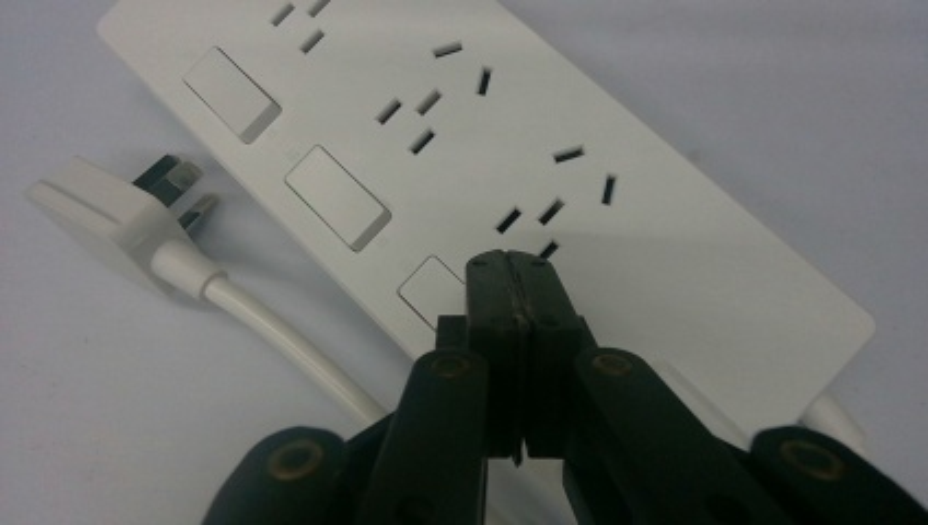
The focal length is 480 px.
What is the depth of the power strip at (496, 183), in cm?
12.6
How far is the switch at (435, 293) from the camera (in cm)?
11.8
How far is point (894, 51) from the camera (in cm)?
14.3
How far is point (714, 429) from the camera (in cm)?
11.0
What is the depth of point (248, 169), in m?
0.130
